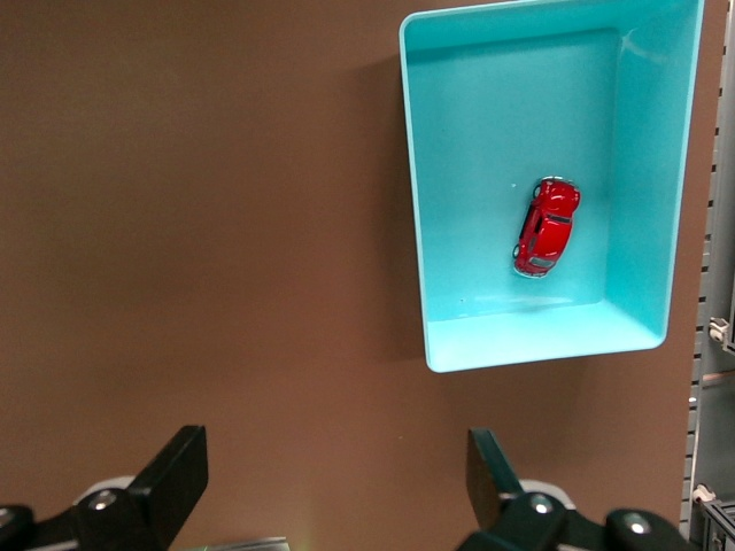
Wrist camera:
<question>Is the gripper to the left of the blue box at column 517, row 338 in the image? Yes or no?</question>
<answer>Yes</answer>
<question>does the tool need to go right to center on the red beetle toy
Yes or no?</question>
<answer>Yes</answer>
<question>Moving forward 45 cm along where it's aimed, does the hand stay short of the red beetle toy? Yes or no?</question>
<answer>No</answer>
<question>How much further along its pointing direction must the tool tip go to reach the level of the blue box (centimetres)?</question>
<answer>About 31.1 cm</answer>
